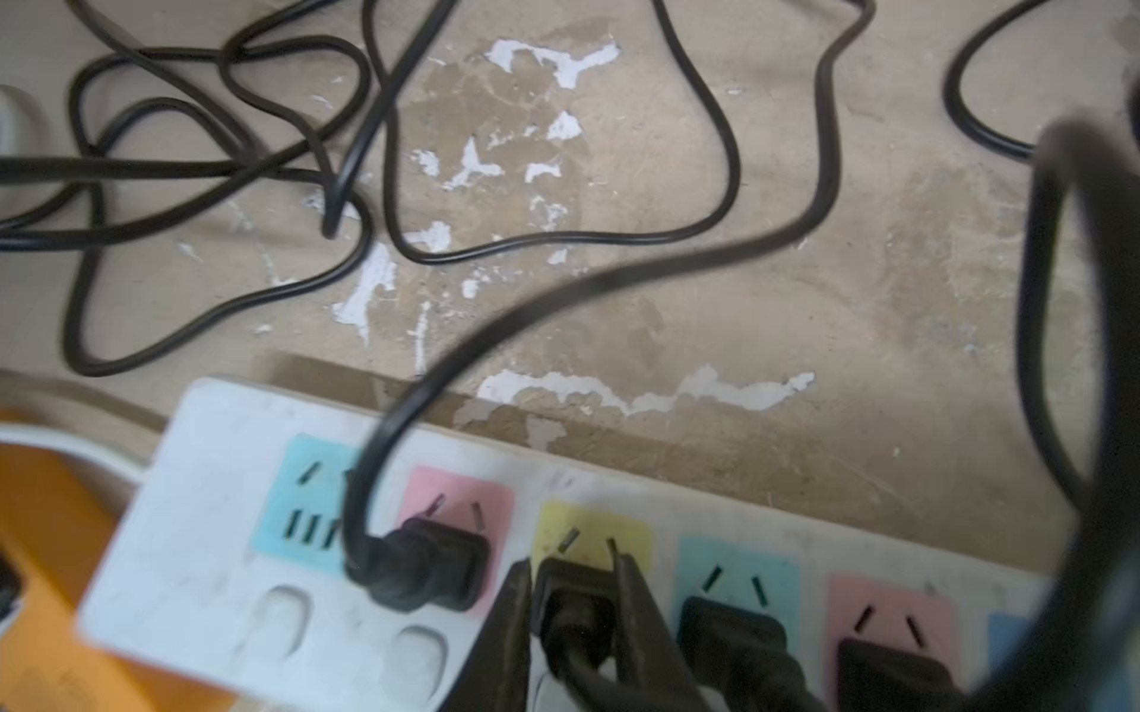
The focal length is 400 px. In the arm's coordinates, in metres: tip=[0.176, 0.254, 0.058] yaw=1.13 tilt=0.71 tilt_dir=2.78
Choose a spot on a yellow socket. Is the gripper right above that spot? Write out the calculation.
Yellow socket: pixel (592, 524)
Going straight down, the gripper lands at: (569, 582)
Gap right in the picture ~ 0.005 m
Gap up in the picture ~ 0.010 m
Picture right, in the arm's axes = (cos(yaw), sin(yaw)) = (cos(1.13), sin(1.13)) = (0.427, 0.904)
Picture up, in the arm's axes = (-sin(yaw), cos(yaw)) = (-0.904, 0.427)
Move = gap right * picture right + gap up * picture up = 0.005 * (0.427, 0.904) + 0.010 * (-0.904, 0.427) = (-0.007, 0.009) m
Goal = tip + move = (0.176, 0.254) + (-0.007, 0.009) = (0.169, 0.263) m
Length of the move = sqrt((-0.007)**2 + 0.009**2) = 0.011 m
Lined up (within 0.02 m)? 0.011 < 0.02, so yes
